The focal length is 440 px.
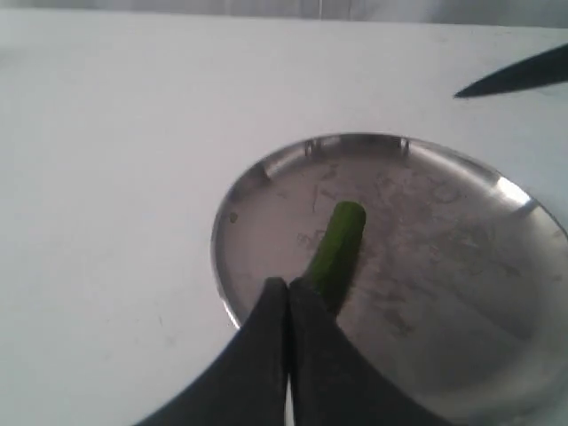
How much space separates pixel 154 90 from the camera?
19.56 inches

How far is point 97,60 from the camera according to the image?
1.821ft

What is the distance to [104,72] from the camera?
530 mm

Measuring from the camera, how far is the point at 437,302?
28.1cm

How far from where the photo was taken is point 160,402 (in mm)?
229

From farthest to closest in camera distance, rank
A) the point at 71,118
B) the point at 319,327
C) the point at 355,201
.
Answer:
the point at 71,118 → the point at 355,201 → the point at 319,327

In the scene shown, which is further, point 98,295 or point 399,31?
point 399,31

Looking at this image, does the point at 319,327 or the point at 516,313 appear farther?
the point at 516,313

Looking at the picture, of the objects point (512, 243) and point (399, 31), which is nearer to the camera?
point (512, 243)

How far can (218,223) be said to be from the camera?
0.323 meters

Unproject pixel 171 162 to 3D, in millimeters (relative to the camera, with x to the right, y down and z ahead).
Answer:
(-99, -27, 389)

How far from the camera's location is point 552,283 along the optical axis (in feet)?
0.958

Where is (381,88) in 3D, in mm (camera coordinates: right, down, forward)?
(117, -124, 518)

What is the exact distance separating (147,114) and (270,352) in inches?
16.26

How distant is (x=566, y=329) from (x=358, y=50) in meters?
0.445

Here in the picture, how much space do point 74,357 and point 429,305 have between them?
0.213 metres

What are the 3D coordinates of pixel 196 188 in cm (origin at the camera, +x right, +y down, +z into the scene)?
(-7.1, -0.4, 36.2)

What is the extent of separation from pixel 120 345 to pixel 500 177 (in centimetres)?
31.1

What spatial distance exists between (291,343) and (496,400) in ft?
0.641

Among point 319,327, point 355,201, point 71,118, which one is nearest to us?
point 319,327

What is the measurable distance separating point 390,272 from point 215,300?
119mm

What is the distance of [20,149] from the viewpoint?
0.396 metres

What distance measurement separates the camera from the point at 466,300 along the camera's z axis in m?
0.283
